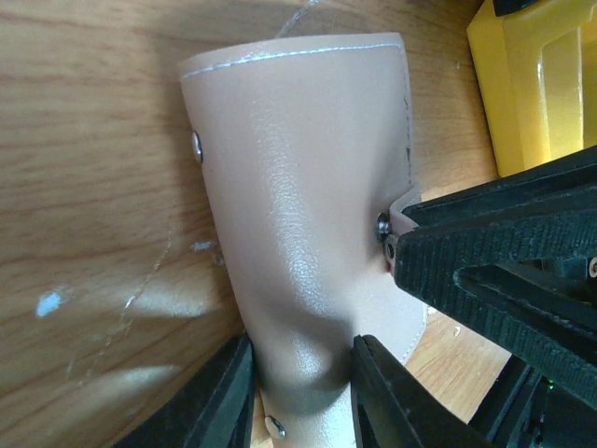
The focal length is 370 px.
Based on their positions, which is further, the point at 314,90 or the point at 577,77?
the point at 577,77

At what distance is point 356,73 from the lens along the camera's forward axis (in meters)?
0.090

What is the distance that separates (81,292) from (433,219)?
0.288 ft

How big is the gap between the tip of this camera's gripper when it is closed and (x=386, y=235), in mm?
43

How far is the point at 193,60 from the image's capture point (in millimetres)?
71

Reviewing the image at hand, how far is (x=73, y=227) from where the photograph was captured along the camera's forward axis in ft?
0.220

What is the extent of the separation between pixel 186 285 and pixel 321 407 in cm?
4.7

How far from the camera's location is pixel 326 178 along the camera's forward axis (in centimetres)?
8.7

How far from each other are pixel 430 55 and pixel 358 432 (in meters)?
0.145

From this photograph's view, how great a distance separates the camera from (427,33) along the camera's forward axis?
0.491ft

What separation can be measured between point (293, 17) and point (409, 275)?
75 millimetres

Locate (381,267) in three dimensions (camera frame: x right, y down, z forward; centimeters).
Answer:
(2.6, 1.3, 11.1)

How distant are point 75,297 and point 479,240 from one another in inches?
3.31

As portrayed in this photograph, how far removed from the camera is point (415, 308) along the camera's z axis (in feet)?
0.448

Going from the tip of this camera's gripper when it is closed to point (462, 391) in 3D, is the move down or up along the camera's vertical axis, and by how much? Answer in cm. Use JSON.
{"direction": "down", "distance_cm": 6.9}

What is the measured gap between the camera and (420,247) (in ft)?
0.286

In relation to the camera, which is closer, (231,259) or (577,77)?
(231,259)

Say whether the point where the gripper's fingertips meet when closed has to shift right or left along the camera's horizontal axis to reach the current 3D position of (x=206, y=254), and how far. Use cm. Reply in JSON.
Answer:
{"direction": "left", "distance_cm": 2.3}

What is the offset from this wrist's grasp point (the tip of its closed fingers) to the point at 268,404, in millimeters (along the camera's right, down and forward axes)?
(-9, 13, 1)

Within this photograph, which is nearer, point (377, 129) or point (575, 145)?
point (377, 129)

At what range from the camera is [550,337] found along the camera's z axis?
83 millimetres

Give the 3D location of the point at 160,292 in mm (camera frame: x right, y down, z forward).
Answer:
(-30, 15, 80)

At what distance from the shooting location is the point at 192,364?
0.289 ft

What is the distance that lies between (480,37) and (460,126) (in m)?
0.040

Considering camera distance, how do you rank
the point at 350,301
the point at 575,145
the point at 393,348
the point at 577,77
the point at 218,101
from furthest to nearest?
the point at 575,145
the point at 577,77
the point at 393,348
the point at 350,301
the point at 218,101

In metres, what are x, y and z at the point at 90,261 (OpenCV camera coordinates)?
(-0.039, 0.007, 0.070)

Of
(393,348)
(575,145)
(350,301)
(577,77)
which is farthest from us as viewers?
(575,145)
